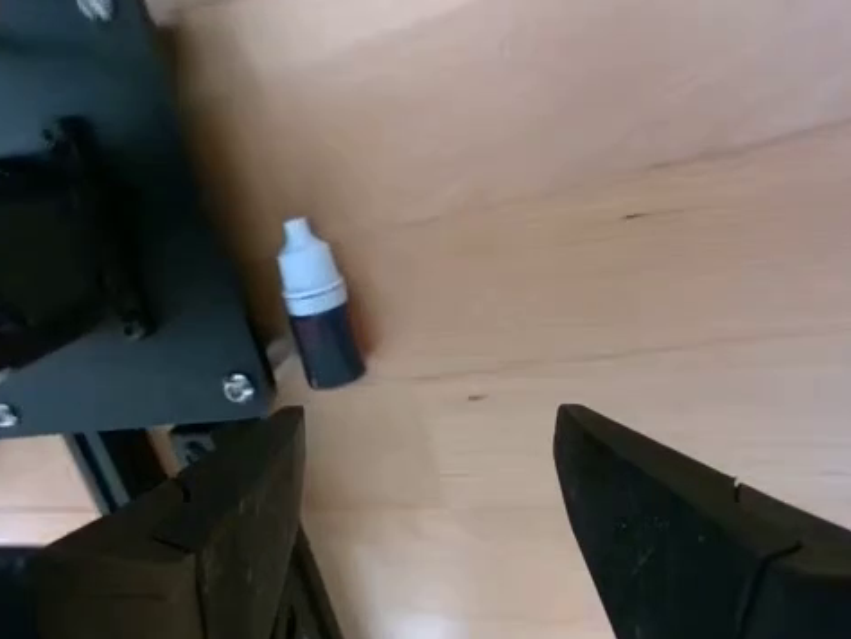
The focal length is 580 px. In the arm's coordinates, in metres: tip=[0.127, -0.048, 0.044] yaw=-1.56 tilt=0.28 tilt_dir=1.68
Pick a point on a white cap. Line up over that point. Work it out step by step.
White cap: pixel (309, 268)
Spot straight below the gripper: (456, 318)
Gap right in the picture ≈ -0.040 m
Gap up in the picture ≈ 0.014 m
Picture right, in the arm's axes = (cos(yaw), sin(yaw)) = (cos(-1.56), sin(-1.56)) = (0.011, -1.000)
Picture up, in the arm's axes = (-sin(yaw), cos(yaw)) = (1.000, 0.011)
Move = gap right × picture right + gap up × picture up = -0.040 × (0.011, -1.000) + 0.014 × (1.000, 0.011) = (0.014, 0.040) m
Target = tip + move = (0.127, -0.048) + (0.014, 0.040) = (0.141, -0.008) m
Length of the move = √(0.014² + 0.040²) = 0.042 m
Lined up before moving (within 0.02 m)? 0.042 ≥ 0.02, so no
